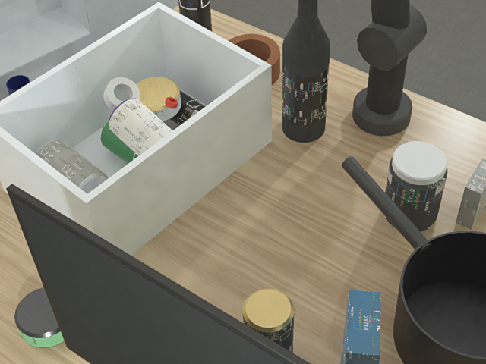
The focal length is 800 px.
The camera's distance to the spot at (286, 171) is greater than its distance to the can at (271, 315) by 0.330 m.
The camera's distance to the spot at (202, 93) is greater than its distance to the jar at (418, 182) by 0.280 m.
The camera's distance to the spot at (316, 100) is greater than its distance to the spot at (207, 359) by 0.550 m.
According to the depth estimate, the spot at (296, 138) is 1.389 m from the camera.
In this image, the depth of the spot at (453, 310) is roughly 1.154 m.
